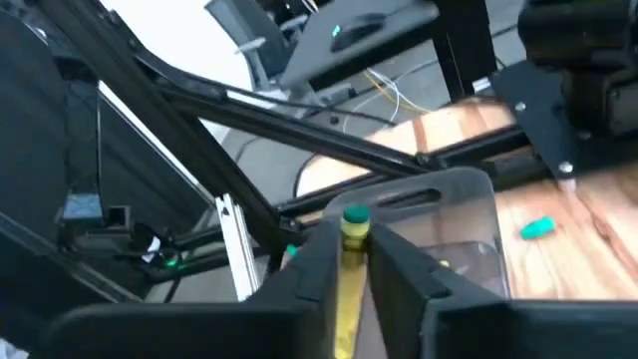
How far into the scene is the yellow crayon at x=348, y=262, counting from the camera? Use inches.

I'd estimate 4.0 in.

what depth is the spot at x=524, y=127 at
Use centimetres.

Looks like 32.5 cm.

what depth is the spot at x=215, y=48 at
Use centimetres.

The spot at x=215, y=48 sits about 260.3 cm away.

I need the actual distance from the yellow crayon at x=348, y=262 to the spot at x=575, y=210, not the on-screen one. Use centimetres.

Just about 25.7 cm.

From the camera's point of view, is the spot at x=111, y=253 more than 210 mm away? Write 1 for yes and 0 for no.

1

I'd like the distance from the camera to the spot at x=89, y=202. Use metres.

I'd say 0.430 m.

